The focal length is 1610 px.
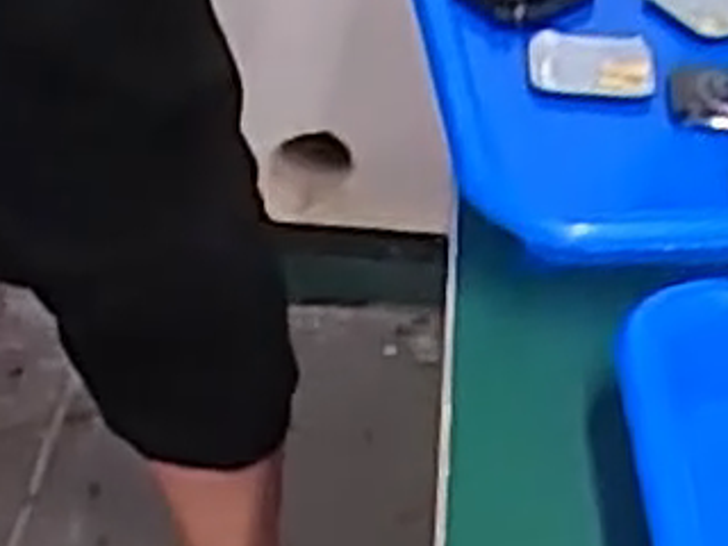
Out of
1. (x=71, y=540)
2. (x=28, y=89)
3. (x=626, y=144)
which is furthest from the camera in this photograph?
(x=71, y=540)

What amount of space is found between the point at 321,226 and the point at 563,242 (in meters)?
1.06

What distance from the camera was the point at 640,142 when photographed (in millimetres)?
498

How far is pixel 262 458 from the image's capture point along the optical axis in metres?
1.01

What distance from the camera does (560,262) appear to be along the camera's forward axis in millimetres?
425

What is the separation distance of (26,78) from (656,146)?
42.3 centimetres

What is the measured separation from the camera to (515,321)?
0.42 meters

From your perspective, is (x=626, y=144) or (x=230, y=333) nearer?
(x=626, y=144)

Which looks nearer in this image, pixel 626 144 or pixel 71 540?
pixel 626 144

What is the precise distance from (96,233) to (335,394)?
62.2cm

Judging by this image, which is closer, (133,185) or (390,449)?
(133,185)

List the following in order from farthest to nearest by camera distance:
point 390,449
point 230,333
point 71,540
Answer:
1. point 390,449
2. point 71,540
3. point 230,333

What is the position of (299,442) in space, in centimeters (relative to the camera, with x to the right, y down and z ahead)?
(-5.8, 15.1, 143.8)

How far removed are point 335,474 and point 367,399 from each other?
0.240 feet

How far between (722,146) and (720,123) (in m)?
0.01

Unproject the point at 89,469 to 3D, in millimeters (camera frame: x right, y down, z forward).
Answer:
(-231, 165, 1353)

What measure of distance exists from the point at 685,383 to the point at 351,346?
1056 millimetres

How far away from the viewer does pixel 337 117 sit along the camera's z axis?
4.583 ft

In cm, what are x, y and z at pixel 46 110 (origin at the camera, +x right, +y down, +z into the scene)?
(-16.4, -8.4, 82.1)

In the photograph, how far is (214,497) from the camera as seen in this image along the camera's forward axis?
1030 millimetres

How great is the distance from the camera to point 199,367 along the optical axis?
0.93 m

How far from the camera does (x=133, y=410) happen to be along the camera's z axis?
984mm

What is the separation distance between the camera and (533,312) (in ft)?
1.38
